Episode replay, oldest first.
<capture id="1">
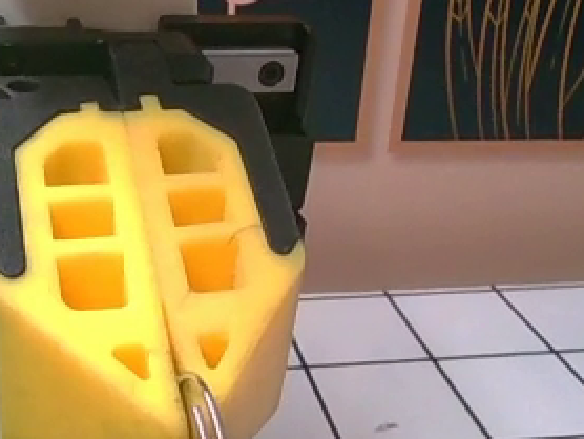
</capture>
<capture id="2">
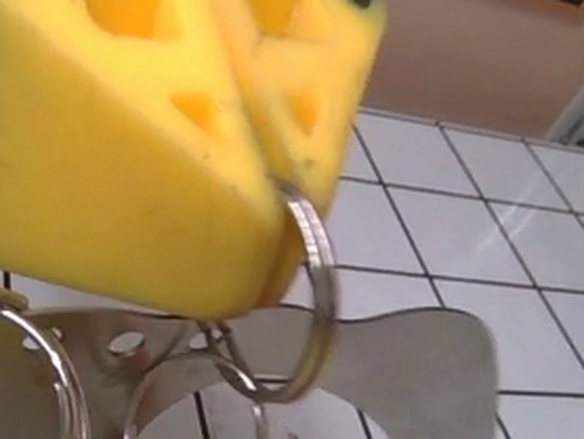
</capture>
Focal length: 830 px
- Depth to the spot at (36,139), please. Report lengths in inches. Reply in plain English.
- 3 inches, roughly.
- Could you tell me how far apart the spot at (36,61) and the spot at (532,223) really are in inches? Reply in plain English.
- I'd say 27 inches.
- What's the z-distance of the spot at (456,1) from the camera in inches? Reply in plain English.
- It's roughly 31 inches from the lens.
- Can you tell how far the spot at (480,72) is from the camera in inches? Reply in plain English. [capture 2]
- It's 34 inches away.
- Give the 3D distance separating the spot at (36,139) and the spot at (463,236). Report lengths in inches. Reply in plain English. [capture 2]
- Roughly 24 inches.
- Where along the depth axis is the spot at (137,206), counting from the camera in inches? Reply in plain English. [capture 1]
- 5 inches, roughly.
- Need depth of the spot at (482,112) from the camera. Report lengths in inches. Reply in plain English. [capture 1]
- Roughly 31 inches.
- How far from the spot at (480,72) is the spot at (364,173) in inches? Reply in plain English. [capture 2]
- ~10 inches
